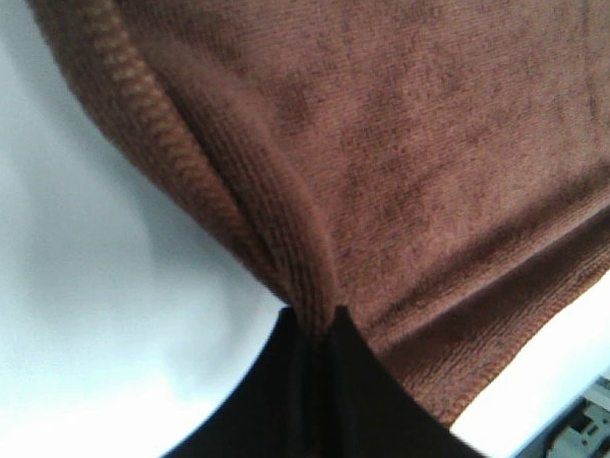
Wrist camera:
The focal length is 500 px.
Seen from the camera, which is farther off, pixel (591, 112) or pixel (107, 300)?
Pixel (591, 112)
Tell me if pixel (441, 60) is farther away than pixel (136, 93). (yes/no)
Yes
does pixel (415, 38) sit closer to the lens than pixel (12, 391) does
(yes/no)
No
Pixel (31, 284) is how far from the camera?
About 10.6cm
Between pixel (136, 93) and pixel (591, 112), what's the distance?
About 19.5cm
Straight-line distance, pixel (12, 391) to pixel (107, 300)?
About 2.7cm
